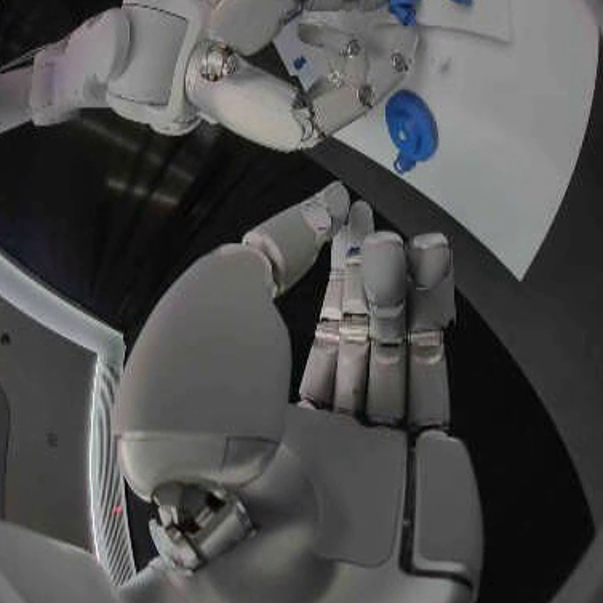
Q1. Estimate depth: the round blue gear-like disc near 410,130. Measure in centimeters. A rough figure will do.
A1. 15 centimeters

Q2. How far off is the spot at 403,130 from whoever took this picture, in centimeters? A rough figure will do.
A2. 16 centimeters

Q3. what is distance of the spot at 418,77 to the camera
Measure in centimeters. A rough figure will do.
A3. 13 centimeters

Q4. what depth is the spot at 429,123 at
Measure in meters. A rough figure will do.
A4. 0.14 meters

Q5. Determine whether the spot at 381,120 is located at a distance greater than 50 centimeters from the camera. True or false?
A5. false

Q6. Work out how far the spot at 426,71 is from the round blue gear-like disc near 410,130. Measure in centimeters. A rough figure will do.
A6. 5 centimeters

